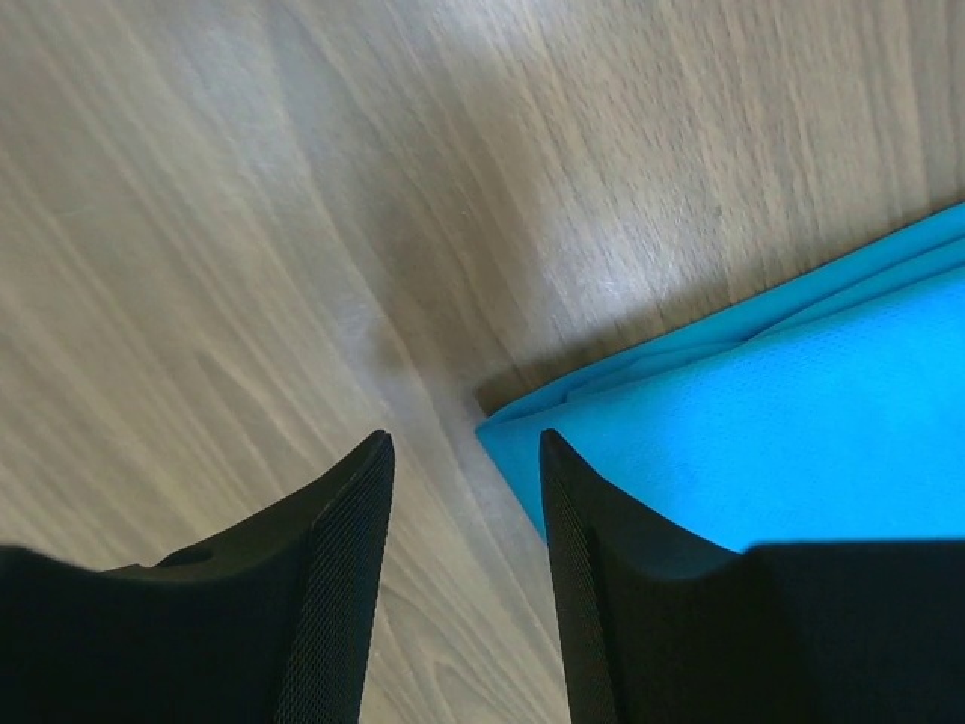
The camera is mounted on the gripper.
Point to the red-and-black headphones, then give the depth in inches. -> Not in this picture.
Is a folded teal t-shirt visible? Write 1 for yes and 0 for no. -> 1
